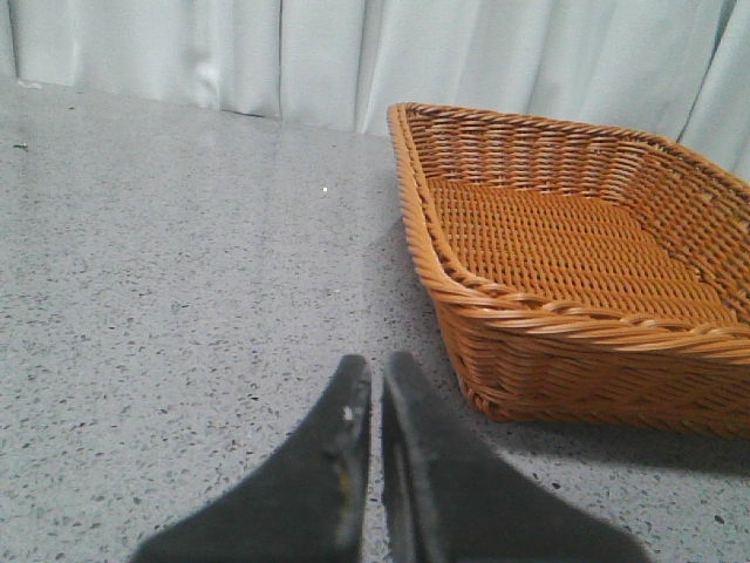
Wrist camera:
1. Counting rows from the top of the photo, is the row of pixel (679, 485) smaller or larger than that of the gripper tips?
larger
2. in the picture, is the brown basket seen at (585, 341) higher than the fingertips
yes
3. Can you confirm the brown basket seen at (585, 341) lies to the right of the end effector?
yes
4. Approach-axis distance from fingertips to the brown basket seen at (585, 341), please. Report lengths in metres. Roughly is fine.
0.06
